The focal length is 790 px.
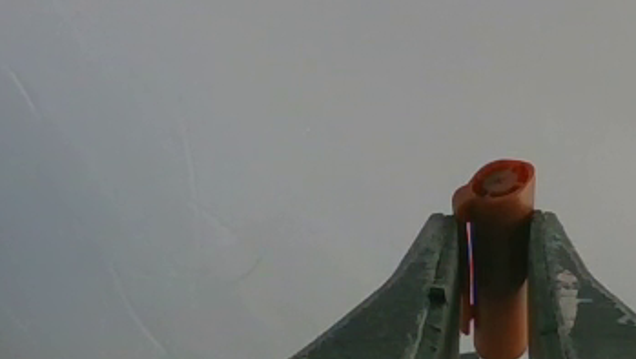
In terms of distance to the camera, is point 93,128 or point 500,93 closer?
point 500,93

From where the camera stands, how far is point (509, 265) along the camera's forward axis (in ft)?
0.458

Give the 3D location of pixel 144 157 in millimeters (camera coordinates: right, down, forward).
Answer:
(-154, -22, 787)

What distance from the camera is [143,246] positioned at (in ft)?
2.616

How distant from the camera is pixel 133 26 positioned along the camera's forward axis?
77.3 centimetres

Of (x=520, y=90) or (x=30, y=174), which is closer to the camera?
(x=520, y=90)

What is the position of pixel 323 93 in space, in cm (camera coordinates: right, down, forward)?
(0.7, -8.1, 75.8)

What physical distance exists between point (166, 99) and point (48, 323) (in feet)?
0.777

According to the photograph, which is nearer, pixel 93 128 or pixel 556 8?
pixel 556 8

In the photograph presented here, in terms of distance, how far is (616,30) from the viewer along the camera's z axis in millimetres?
712

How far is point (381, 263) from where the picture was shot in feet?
2.529

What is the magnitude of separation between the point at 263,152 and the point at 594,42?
0.332 metres

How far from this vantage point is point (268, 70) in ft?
2.500

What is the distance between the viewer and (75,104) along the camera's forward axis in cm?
78.9

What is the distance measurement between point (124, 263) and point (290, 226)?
0.156 meters

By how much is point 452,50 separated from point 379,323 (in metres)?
0.668

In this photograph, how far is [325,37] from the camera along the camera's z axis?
29.57 inches

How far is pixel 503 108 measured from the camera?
2.416 ft

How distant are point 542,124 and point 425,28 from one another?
14.5 cm

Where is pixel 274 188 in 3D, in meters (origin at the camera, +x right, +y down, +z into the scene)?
(-0.037, 0.008, 0.775)

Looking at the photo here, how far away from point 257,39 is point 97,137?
17.3 cm
